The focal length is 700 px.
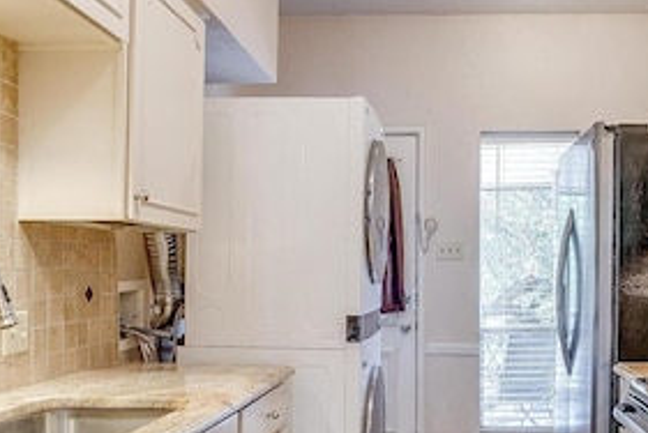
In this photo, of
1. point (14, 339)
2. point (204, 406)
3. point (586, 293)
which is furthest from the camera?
point (586, 293)

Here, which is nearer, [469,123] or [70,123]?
[70,123]

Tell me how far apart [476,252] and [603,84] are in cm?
119

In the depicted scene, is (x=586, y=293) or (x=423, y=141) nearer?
(x=586, y=293)

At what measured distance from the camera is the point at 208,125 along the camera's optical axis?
105 inches

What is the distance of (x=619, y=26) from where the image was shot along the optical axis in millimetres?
3773

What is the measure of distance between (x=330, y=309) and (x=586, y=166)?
110 centimetres

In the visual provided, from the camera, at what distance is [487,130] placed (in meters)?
3.89

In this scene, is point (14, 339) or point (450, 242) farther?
point (450, 242)

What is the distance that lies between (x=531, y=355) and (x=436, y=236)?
34.5 inches

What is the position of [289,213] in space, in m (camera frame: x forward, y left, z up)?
(2.60, 0.11, 0.01)

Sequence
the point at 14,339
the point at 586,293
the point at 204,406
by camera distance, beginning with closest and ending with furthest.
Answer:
the point at 204,406
the point at 14,339
the point at 586,293

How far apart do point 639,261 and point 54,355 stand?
6.24ft

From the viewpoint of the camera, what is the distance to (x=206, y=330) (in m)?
2.64

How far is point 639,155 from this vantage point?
233 cm

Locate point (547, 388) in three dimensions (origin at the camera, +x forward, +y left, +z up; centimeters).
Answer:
(378, -127, -98)

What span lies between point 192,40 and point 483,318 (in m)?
2.27

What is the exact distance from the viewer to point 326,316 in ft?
8.28

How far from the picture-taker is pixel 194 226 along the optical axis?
8.02ft

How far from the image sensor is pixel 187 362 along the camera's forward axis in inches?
103

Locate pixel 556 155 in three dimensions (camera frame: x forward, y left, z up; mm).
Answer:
(3854, -1332, 352)

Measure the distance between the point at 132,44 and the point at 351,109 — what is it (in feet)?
2.68

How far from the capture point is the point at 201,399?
1833 mm
